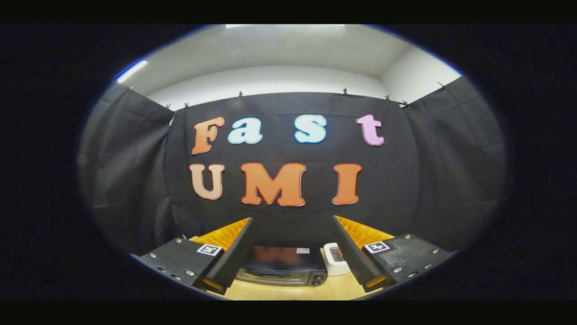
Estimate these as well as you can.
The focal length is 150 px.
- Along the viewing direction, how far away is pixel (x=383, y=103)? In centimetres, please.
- 100.5 centimetres.
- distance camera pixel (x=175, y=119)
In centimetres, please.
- 98.1 centimetres.
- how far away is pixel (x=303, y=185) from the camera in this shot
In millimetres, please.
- 914 millimetres.
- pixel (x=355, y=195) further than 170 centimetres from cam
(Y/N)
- N.
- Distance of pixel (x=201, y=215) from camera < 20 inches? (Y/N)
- N.
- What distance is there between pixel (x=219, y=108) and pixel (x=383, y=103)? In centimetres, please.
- 141.1 centimetres.
